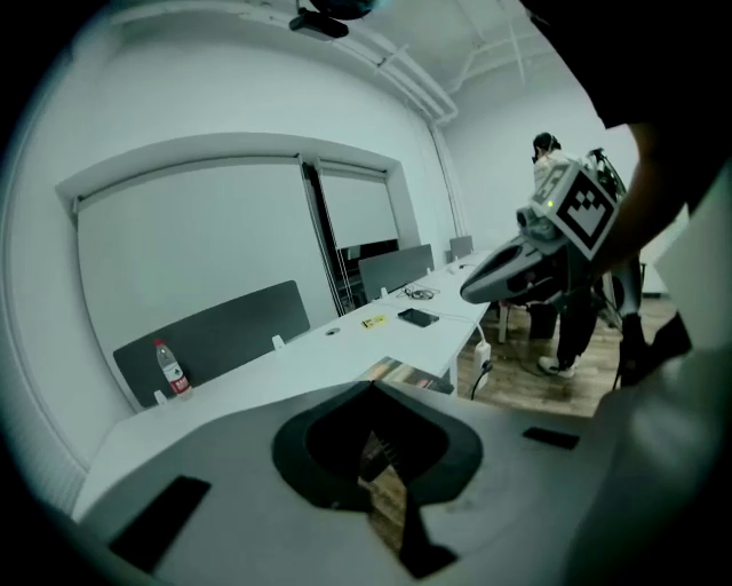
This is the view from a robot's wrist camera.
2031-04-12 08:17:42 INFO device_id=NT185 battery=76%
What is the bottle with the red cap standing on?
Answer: The white table
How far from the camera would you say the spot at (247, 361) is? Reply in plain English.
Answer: 22.6 in from the camera.
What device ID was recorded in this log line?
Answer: NT185
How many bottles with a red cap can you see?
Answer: There is one bottle with a red cap.
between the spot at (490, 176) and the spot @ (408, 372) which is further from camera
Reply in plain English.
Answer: the spot at (490, 176)
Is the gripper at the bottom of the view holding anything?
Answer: No, it doesn't appear to be
